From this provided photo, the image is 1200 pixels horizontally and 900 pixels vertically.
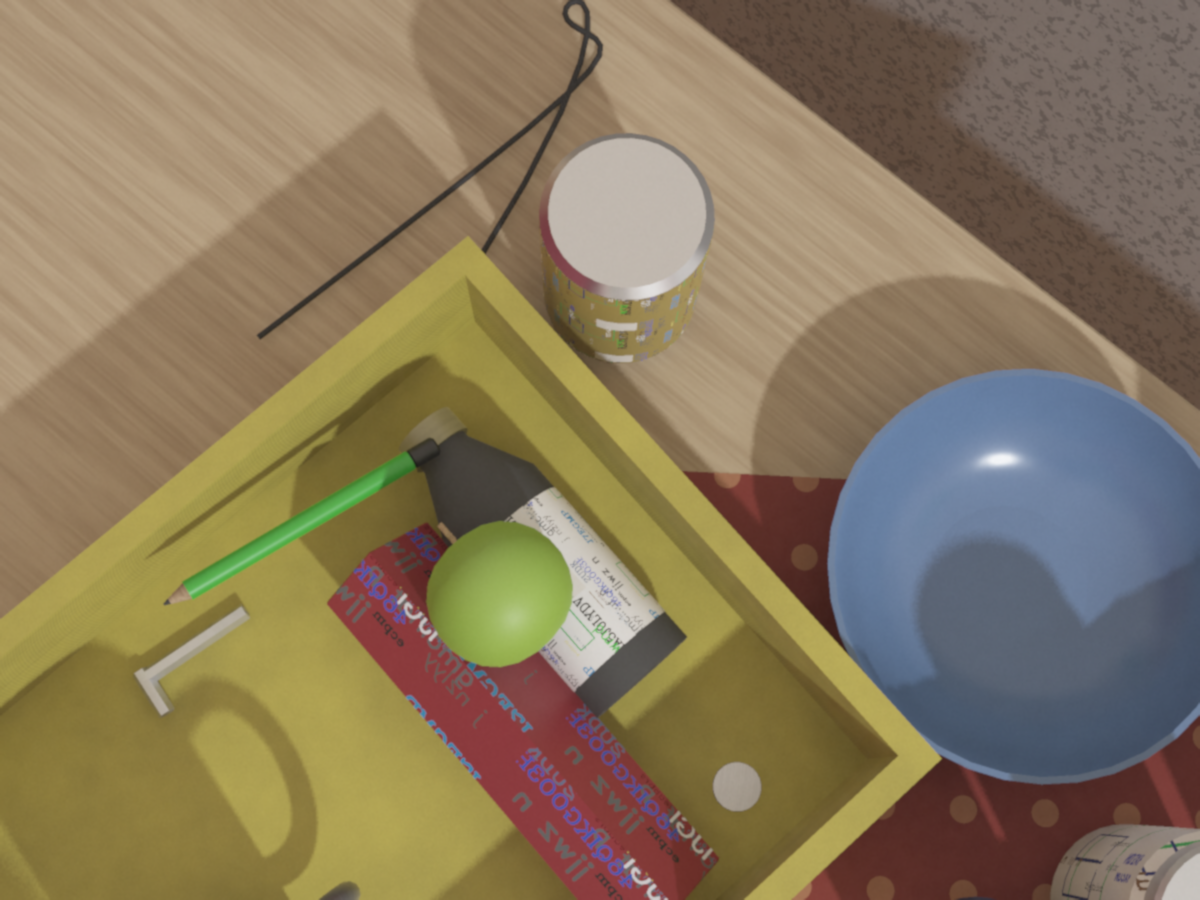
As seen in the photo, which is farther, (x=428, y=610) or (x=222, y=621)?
(x=222, y=621)

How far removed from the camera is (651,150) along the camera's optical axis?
67.4cm

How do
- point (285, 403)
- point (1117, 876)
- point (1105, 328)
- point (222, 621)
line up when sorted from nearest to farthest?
point (1117, 876) < point (285, 403) < point (222, 621) < point (1105, 328)

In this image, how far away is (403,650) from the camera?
2.258 feet

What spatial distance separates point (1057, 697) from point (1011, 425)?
126 millimetres

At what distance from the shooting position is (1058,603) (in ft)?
2.440

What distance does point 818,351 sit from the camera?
771mm

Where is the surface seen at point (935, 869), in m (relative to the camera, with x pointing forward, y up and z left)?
(0.722, -0.189, -0.151)

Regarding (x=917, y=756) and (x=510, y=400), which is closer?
(x=917, y=756)

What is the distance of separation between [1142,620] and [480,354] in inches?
13.05

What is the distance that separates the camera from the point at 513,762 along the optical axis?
67.5 centimetres

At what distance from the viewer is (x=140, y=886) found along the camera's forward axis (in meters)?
0.712

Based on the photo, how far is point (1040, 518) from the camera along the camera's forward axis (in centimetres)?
75.2

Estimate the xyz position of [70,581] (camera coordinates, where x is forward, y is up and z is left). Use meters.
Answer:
(0.668, -0.055, 0.221)

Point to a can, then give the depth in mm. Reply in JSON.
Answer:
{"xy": [624, 245], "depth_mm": 665}

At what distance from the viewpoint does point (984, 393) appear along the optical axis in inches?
28.66

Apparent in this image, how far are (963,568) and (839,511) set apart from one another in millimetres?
82

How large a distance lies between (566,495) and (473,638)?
0.427ft
